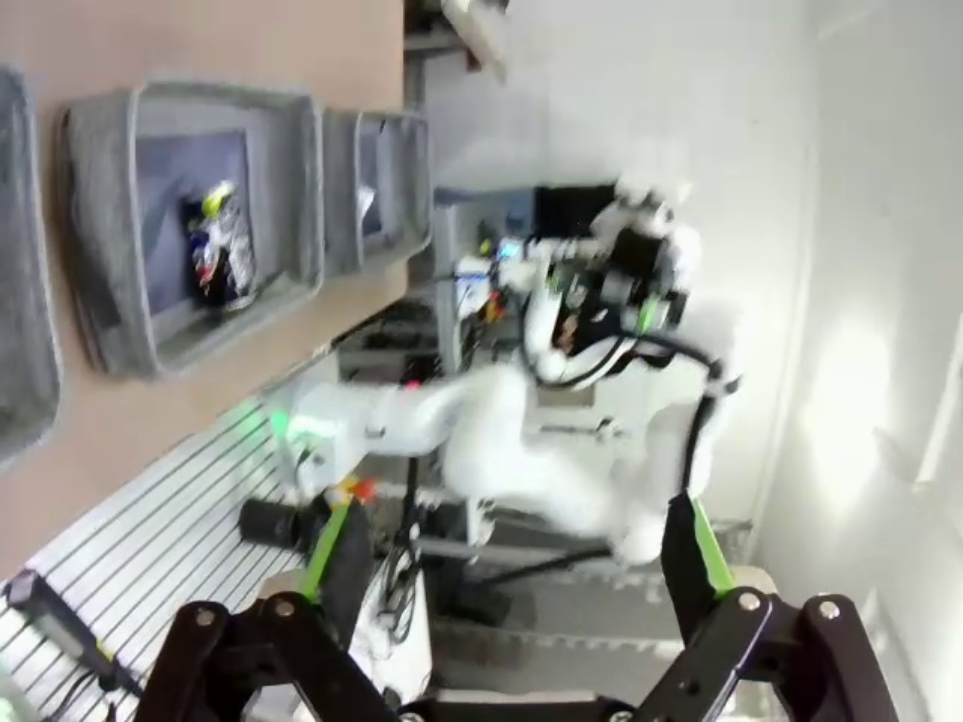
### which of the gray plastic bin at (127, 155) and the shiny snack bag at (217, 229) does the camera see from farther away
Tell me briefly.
The farther one is the shiny snack bag.

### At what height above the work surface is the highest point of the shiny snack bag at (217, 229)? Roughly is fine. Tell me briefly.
It reaches 6 centimeters.

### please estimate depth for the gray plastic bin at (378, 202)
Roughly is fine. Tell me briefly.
It's 88 centimeters away.

